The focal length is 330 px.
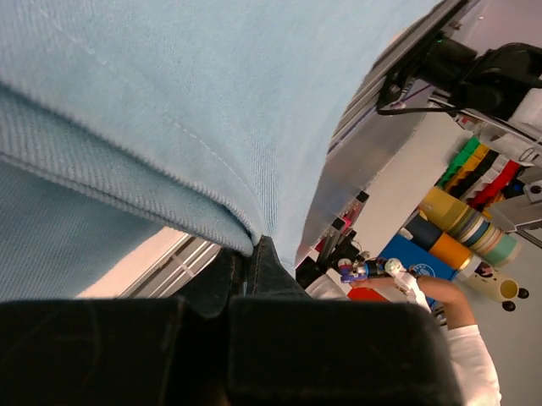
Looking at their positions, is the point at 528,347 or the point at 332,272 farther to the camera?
the point at 528,347

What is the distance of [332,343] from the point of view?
31 millimetres

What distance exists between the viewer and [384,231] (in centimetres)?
263.2

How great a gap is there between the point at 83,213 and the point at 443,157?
2994 millimetres

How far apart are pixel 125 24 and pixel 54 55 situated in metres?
0.030

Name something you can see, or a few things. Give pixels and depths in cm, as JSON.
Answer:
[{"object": "blue cloth", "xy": [169, 101], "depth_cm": 13.7}]

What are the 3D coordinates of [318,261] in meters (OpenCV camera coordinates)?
(0.181, 0.189, 1.130)

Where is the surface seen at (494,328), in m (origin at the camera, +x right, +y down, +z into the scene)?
(1.838, 0.977, 2.622)

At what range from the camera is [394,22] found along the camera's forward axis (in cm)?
27.6

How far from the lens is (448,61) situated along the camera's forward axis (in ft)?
1.471

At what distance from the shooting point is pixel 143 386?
32 mm

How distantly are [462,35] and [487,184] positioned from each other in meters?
2.659

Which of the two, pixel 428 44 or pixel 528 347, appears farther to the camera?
pixel 528 347

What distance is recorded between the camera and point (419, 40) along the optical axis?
1.422 ft

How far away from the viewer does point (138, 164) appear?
12.3 cm

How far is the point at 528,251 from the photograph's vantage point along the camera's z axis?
8.961 ft

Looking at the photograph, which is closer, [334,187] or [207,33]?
[207,33]

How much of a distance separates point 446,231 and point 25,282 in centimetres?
307.2
